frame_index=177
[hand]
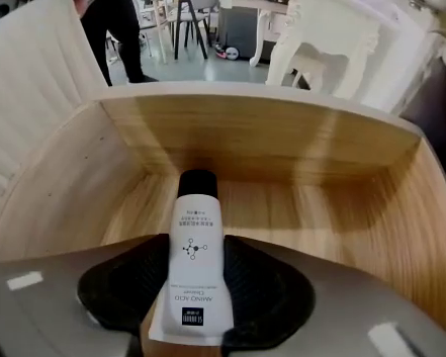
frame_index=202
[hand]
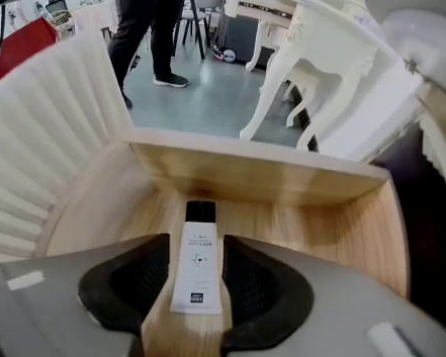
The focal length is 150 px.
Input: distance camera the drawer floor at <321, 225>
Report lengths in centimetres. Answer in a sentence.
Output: The camera is 20.0 cm from the drawer floor at <321, 225>.
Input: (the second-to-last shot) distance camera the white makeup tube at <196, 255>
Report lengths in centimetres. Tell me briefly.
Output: 9.0 cm or so.
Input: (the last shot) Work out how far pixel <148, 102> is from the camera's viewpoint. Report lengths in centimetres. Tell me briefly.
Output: Roughly 98.0 cm from the viewpoint.
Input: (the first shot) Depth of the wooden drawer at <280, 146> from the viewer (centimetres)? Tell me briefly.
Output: Roughly 10.9 cm.
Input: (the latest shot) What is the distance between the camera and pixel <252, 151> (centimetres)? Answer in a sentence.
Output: It's about 11.2 cm away.
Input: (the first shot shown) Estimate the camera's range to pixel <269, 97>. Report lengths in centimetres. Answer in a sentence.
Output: The camera is 7.5 cm from pixel <269, 97>.
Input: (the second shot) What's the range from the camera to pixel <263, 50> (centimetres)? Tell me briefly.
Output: Approximately 120.6 cm.
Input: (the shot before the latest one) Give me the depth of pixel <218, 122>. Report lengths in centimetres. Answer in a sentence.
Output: I'd say 9.1 cm.
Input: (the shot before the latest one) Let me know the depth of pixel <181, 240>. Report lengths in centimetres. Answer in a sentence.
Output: It's about 9.4 cm away.
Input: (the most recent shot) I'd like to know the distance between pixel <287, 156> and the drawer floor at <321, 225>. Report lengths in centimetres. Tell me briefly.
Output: Just about 14.8 cm.
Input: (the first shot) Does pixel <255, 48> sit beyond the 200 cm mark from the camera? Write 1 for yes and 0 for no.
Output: 0
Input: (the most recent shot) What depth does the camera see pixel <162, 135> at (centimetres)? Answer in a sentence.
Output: The camera is 10.5 cm from pixel <162, 135>.
